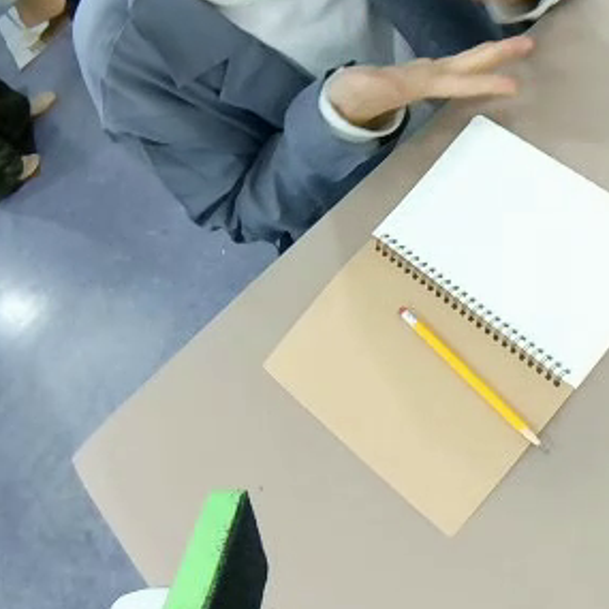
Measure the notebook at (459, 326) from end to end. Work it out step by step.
Physical size ≈ 28.1 cm
Endpoints: (354, 454), (584, 178)
Size in the image = √((584 − 354)² + (454 − 178)²) = 359 px
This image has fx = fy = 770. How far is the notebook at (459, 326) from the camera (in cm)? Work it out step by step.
Depth = focal length × physical size / size in the image = 770 × 28.1 / 359 = 60.3 cm
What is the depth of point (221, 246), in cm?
174.1
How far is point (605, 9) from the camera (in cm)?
66.4
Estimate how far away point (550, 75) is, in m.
0.65
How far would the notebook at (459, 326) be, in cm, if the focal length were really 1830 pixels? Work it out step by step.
Depth = focal length × physical size / size in the image = 1830 × 28.1 / 359 = 143.2 cm
